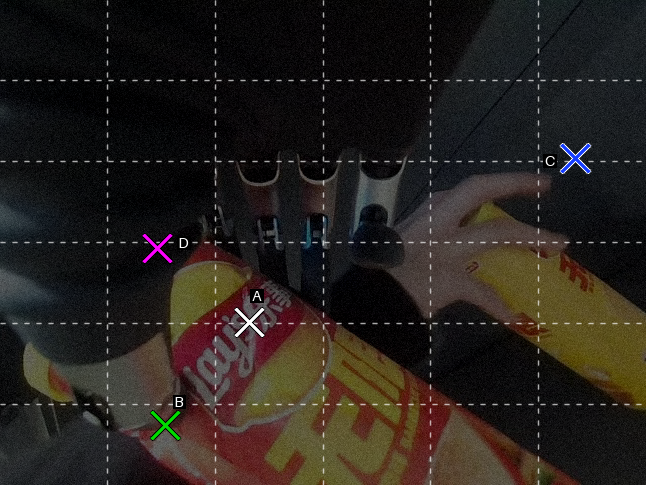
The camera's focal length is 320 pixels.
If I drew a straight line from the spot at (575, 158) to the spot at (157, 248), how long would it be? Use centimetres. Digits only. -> 37.3
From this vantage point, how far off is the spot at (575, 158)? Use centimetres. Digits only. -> 29.5
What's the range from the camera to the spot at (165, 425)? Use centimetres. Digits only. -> 8.6
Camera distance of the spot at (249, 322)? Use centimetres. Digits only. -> 10.4
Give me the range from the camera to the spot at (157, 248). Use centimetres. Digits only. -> 6.1
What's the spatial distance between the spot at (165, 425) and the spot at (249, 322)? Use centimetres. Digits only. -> 3.6
